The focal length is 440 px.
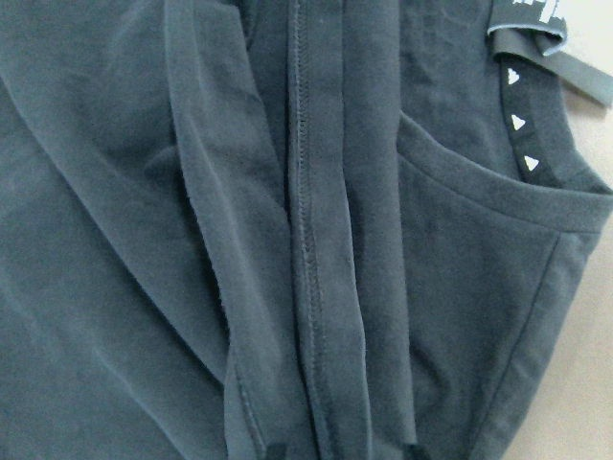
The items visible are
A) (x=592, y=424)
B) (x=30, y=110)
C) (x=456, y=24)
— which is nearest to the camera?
(x=592, y=424)

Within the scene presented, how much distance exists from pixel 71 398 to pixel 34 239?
7.8cm

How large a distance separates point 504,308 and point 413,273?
0.125 ft

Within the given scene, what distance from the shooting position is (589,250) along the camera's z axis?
0.176m

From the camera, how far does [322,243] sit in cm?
18.2

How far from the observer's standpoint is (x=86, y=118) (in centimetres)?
21.7

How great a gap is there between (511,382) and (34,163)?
24.3 cm

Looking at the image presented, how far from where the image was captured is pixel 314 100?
19.7 cm

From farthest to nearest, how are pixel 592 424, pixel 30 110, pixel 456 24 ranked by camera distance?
pixel 30 110 → pixel 456 24 → pixel 592 424

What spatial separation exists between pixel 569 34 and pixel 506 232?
95 millimetres

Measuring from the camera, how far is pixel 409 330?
18.6 cm

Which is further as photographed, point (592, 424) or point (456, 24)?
point (456, 24)

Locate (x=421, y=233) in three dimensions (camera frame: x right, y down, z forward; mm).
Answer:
(49, 2, 191)

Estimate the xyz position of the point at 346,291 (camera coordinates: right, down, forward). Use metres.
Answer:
(0.015, 0.025, 0.176)

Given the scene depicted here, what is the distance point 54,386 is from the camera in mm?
205

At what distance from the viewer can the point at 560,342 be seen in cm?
18.2

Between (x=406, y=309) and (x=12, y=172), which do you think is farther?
(x=12, y=172)

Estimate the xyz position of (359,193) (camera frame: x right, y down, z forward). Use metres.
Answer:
(0.022, -0.015, 0.189)

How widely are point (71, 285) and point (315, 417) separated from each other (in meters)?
0.129

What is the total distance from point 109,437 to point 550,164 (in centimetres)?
22.7

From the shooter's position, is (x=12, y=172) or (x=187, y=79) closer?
(x=187, y=79)

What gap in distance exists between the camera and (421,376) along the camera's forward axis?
18.3cm

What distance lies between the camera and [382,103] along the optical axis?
7.62 inches
